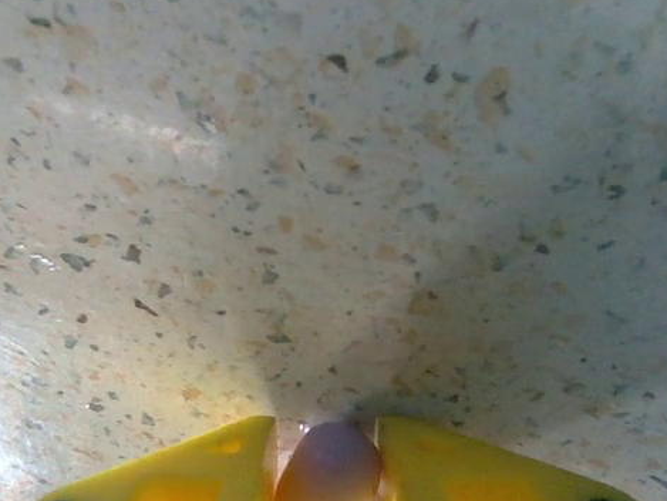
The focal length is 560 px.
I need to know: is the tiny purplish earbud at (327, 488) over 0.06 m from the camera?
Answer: yes
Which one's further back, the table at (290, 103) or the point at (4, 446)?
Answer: the point at (4, 446)
